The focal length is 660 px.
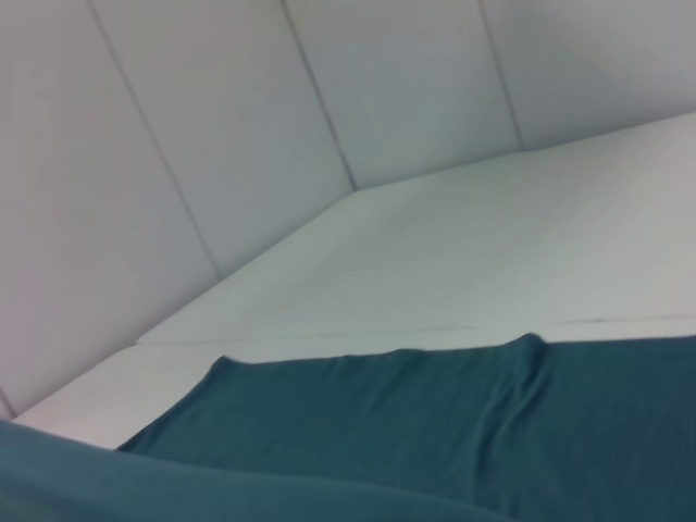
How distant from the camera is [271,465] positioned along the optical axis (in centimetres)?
50.2

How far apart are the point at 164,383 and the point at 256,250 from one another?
444mm

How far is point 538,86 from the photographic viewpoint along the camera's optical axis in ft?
3.47

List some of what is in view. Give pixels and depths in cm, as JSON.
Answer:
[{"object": "shirt", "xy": [457, 413], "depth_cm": 46.4}]

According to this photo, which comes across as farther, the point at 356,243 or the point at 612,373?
the point at 356,243

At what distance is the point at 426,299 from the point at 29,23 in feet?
2.21

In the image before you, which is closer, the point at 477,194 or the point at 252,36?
the point at 477,194

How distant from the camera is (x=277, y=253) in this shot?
45.21 inches

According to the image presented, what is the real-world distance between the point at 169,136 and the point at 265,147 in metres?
0.19

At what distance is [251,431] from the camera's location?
0.57 m

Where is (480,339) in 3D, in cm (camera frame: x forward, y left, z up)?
(56.0, -10.6, -6.5)

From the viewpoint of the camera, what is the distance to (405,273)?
0.79 meters

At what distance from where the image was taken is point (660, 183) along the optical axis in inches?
29.08

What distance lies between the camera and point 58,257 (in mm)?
940

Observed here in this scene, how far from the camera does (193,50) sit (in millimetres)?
1086

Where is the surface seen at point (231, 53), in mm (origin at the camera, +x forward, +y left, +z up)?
(1138, 212, 360)

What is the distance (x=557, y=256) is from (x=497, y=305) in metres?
0.10
